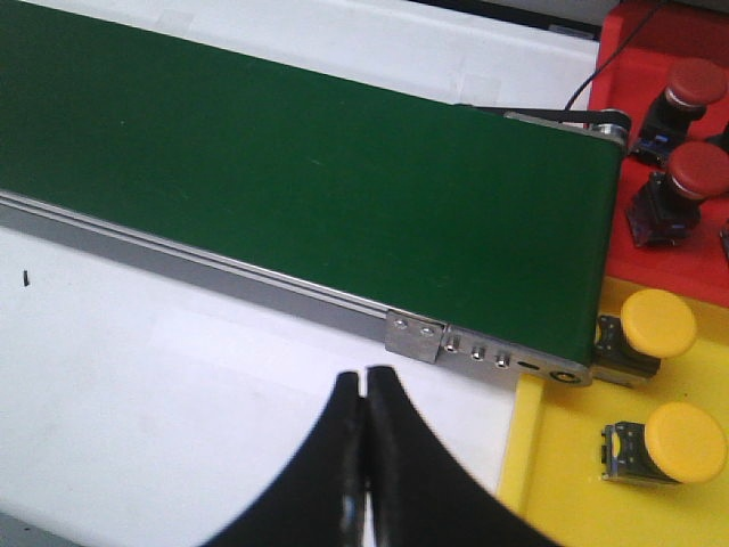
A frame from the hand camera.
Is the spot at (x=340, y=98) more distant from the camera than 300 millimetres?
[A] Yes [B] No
[A]
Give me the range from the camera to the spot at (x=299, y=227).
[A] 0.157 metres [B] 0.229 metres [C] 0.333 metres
[C]
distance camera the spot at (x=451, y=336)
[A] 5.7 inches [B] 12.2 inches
[B]
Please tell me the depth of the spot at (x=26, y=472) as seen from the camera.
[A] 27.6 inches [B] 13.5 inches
[B]
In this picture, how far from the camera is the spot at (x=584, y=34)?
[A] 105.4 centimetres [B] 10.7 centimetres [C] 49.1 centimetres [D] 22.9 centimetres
[C]
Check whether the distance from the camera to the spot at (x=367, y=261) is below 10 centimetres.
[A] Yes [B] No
[B]
